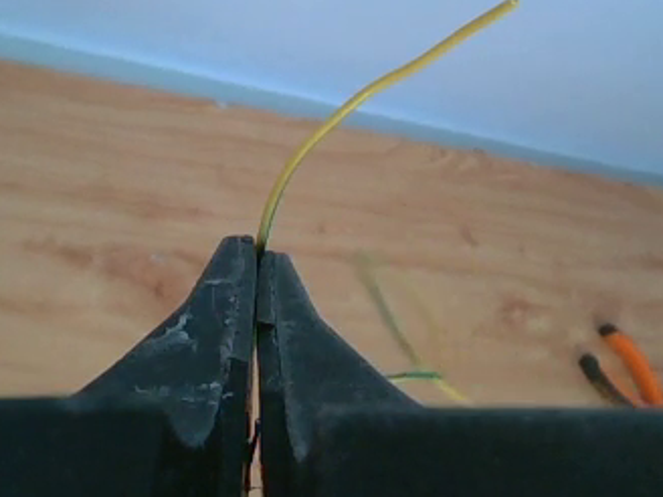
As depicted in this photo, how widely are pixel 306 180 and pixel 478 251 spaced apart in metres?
0.169

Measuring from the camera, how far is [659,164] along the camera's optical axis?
2.864 ft

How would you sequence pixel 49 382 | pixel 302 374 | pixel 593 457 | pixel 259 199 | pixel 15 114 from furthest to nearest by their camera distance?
pixel 259 199, pixel 15 114, pixel 49 382, pixel 302 374, pixel 593 457

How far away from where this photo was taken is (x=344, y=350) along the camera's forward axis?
3.84 inches

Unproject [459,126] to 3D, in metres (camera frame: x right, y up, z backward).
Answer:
(0.116, 0.113, -0.730)

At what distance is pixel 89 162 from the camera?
50.9 centimetres

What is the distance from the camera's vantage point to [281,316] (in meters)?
0.108

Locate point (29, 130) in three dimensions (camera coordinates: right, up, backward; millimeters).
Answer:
(-197, 76, -494)

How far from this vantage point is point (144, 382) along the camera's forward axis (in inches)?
3.30

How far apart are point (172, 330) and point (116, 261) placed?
411mm

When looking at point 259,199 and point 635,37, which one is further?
point 635,37

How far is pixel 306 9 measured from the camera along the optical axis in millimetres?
549

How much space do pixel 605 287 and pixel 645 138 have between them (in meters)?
0.170

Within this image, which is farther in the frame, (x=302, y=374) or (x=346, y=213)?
(x=346, y=213)

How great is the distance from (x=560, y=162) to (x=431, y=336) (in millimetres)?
277

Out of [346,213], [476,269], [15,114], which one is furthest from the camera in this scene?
[476,269]

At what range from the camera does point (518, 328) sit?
676 mm

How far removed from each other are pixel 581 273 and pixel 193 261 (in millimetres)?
387

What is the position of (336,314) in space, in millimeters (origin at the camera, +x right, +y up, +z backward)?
(2, -46, -578)

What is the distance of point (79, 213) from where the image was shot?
0.493 meters

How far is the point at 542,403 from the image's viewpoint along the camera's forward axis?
0.657 metres

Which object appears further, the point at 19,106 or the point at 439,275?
the point at 439,275

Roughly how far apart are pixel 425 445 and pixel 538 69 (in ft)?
2.206
